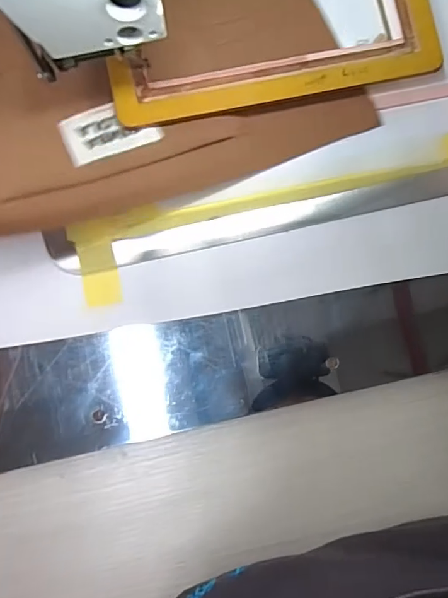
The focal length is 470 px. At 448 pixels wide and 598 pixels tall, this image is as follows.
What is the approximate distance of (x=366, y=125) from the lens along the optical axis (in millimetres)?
331

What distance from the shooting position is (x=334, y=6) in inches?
13.61

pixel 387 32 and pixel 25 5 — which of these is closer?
pixel 25 5

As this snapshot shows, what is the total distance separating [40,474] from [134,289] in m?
0.135

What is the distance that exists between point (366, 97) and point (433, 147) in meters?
0.061

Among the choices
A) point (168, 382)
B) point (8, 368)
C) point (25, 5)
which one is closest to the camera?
point (25, 5)

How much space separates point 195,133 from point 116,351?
159 mm

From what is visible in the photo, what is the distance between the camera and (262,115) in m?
0.331

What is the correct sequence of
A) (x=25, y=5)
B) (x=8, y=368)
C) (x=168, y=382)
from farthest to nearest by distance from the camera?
(x=8, y=368), (x=168, y=382), (x=25, y=5)

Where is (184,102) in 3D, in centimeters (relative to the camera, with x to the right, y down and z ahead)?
(-2.4, -13.5, 33.1)

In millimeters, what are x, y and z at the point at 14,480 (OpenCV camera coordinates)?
(-133, 119, 327)

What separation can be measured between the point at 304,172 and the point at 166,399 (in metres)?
0.185

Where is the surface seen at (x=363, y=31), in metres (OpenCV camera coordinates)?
(0.106, -0.201, 0.341)

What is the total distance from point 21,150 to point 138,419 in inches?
7.62

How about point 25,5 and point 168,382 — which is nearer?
point 25,5

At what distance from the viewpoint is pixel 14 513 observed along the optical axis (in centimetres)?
32.6

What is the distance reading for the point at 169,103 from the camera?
1.088 ft

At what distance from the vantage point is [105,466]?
12.83 inches

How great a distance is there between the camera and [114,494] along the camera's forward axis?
1.070 ft

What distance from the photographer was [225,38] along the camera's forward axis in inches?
13.70

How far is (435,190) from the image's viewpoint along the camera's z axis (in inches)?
12.57

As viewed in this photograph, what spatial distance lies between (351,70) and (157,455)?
11.63 inches

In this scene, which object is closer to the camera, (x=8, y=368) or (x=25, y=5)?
(x=25, y=5)
